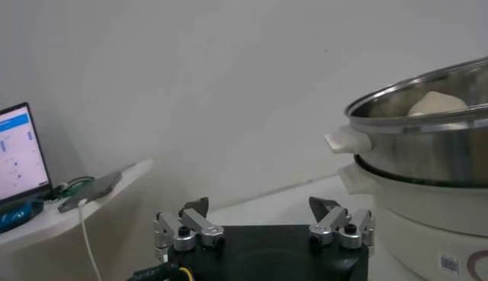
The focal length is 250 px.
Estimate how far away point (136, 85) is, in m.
0.69
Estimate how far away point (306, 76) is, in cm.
63.8
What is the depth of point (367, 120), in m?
0.29
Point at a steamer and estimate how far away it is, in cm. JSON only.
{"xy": [427, 153], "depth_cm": 24.0}
